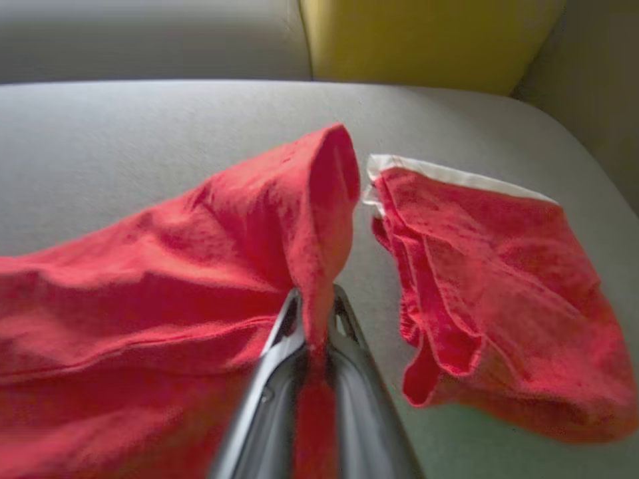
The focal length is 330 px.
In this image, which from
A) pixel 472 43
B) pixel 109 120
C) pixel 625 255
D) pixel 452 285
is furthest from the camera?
pixel 472 43

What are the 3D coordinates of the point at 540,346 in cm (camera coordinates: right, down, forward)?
(10.8, 5.2, 16.3)

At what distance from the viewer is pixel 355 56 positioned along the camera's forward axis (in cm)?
47.4

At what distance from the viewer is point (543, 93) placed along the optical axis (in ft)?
1.578

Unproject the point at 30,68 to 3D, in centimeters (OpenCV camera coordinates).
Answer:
(-42.3, -25.1, 45.8)

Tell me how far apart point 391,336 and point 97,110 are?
1.137ft

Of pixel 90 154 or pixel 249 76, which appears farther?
pixel 249 76

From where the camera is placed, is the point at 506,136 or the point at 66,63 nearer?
the point at 506,136

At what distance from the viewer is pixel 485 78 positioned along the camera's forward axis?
19.70 inches

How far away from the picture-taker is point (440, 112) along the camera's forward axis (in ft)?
1.190

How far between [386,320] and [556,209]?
140mm

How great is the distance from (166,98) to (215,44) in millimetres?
212

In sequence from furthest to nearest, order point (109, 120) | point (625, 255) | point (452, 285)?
1. point (109, 120)
2. point (625, 255)
3. point (452, 285)

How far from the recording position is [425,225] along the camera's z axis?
0.199 m

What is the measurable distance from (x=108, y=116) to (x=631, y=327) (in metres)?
0.470

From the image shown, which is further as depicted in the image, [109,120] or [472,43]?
[472,43]

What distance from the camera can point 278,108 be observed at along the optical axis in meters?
0.346

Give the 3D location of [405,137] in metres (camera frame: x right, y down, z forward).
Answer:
(0.083, -0.099, 0.324)

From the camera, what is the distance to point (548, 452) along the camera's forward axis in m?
0.181

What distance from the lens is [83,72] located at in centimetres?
46.5

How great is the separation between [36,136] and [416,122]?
0.366 m

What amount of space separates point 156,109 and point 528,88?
0.522 metres

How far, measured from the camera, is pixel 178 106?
335mm
